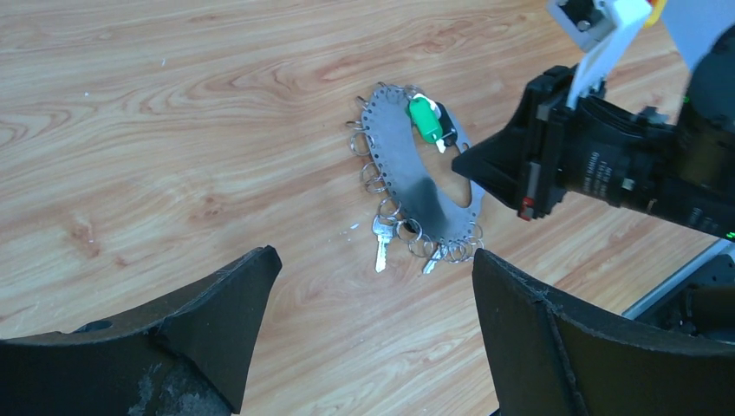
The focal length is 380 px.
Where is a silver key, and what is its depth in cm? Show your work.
Pixel: (384, 231)
Opposite edges: (383, 224), (383, 269)
Apparent size = 269 − 224 = 45 px
Real size ≈ 4.2 cm
Distance from the camera = focal length × real size / apparent size = 380 × 4.2 / 45 = 35.5 cm
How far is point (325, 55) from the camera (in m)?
0.371
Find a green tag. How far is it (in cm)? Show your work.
Pixel: (422, 113)
Opposite edges: (414, 98), (436, 140)
Apparent size = √((436 − 414)² + (140 − 98)²) = 47 px
Real size ≈ 4.7 cm
Distance from the camera = focal length × real size / apparent size = 380 × 4.7 / 47 = 38.0 cm
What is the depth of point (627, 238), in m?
0.443
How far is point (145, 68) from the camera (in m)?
0.315
